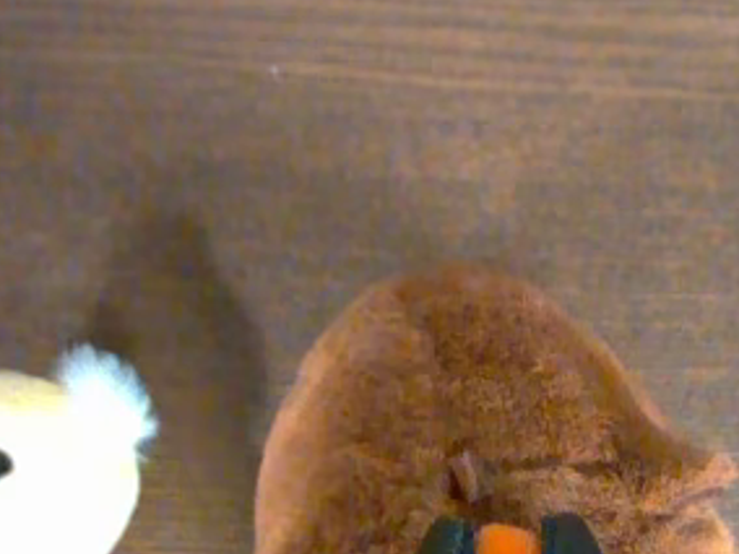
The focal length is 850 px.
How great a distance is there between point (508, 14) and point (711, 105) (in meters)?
0.060

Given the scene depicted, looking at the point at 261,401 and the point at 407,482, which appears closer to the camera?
the point at 407,482

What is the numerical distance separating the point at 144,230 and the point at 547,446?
148 millimetres

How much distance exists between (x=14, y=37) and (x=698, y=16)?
0.189 meters

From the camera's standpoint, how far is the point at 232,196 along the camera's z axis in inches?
9.11

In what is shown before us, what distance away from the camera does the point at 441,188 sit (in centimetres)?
22.1

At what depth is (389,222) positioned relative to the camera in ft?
0.727

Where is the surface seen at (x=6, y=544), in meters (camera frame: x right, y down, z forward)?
(-0.069, 0.052, 0.179)

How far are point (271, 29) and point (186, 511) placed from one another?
12.8 centimetres

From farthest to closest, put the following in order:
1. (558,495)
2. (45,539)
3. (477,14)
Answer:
(477,14), (45,539), (558,495)

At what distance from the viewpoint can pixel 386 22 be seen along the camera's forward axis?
0.232 metres

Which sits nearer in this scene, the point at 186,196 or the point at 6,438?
the point at 6,438

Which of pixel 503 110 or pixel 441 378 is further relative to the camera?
pixel 503 110

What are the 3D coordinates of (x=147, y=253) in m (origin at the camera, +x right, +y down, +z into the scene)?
(-0.056, -0.006, 0.233)

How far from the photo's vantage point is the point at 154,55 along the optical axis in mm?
243

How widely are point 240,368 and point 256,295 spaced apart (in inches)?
0.74

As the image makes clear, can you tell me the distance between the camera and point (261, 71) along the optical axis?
0.236m

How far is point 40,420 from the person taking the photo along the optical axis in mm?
188

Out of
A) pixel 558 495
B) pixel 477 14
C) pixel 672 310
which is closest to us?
pixel 558 495

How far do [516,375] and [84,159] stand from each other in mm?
158

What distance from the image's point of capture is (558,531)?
85 mm

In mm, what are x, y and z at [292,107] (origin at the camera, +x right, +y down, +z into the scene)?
(-20, -45, 233)

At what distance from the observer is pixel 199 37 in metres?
0.241
